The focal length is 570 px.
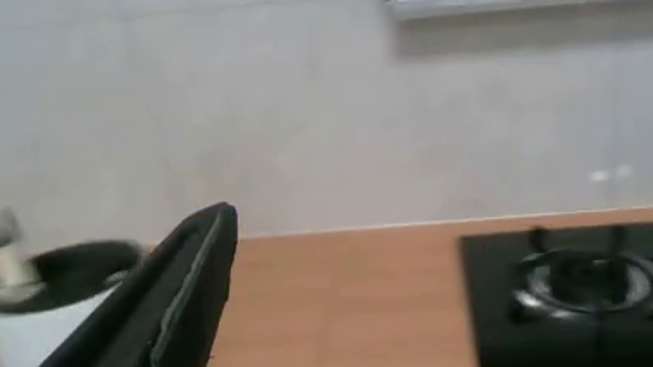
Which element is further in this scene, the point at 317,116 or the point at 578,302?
the point at 317,116

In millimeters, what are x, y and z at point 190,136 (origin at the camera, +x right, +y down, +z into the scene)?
(-232, -79, 1031)

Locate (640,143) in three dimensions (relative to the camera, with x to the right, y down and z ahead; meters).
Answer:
(0.541, -0.071, 0.908)

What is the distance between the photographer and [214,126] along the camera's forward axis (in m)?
1.017

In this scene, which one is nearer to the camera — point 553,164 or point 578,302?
point 578,302

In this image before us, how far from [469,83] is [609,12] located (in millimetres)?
242

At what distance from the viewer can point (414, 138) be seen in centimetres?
96.6

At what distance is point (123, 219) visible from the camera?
43.90 inches

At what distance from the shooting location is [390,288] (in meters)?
0.799

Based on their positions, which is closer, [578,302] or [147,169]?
[578,302]

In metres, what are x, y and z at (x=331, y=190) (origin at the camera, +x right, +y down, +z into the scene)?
(0.012, 0.014, 1.025)

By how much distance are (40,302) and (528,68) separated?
748 millimetres

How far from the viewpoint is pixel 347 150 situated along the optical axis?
993 mm

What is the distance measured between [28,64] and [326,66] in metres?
0.500

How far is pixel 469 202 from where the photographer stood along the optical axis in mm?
992

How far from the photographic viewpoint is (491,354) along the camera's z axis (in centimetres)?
61.8

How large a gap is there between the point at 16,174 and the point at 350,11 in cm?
68.4

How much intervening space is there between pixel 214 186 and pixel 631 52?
752 millimetres

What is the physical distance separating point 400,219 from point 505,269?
27.2 centimetres

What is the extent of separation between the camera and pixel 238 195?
3.420 feet

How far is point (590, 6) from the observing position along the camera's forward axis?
84.6cm
